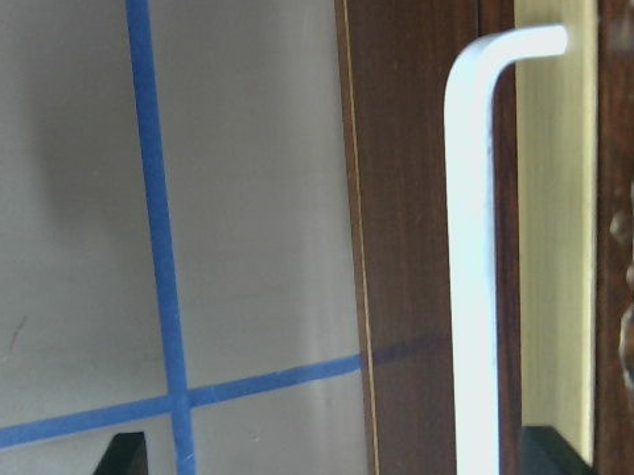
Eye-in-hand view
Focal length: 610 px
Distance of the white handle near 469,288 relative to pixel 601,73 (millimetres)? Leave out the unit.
66
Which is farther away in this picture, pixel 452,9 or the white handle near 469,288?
pixel 452,9
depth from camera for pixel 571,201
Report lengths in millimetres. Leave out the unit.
175
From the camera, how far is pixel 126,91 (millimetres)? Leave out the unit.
278
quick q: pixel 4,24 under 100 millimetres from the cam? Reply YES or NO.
NO
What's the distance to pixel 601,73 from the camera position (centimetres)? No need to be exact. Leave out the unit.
16
